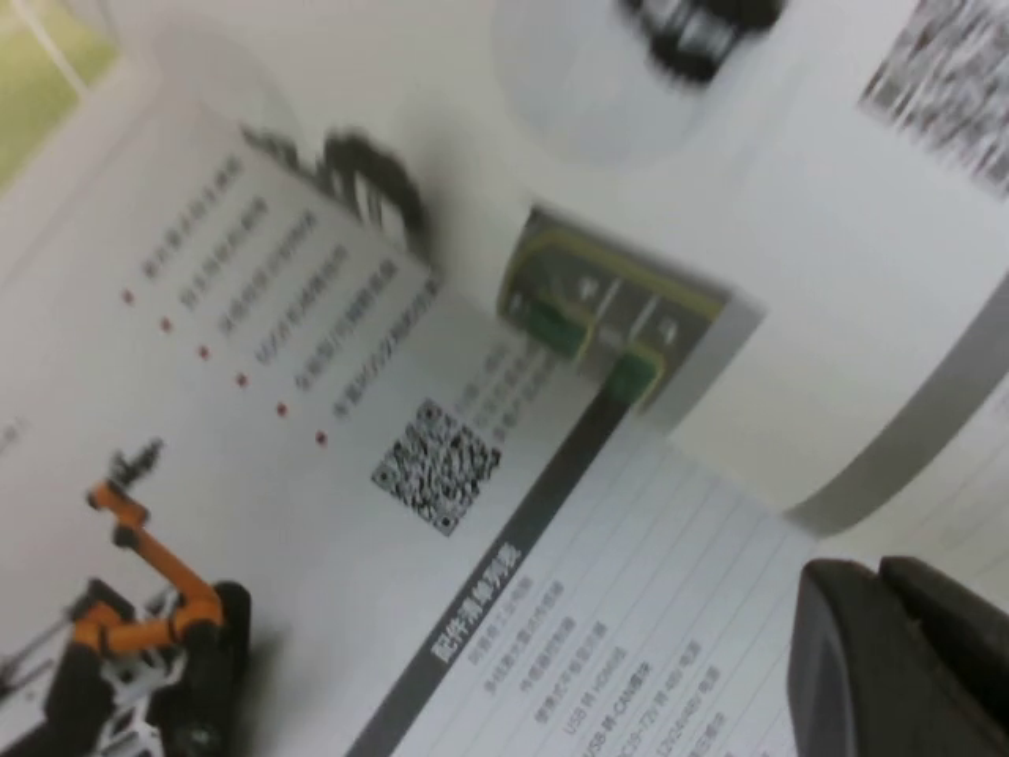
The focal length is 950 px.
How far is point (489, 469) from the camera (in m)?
0.226
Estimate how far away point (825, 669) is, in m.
0.102
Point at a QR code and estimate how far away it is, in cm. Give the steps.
Pixel: (435, 466)
Endpoints: (409, 506), (466, 427)
Size in pixels = sqrt((466 - 409)^2 + (506 - 427)^2) = 97 px
Real size: about 2.3 cm
Depth = focal length * real size / size in pixels = 950 * 2.3 / 97 = 22.5 cm
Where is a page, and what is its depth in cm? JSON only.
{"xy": [484, 566], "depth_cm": 21.9}
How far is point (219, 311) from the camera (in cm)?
23.2
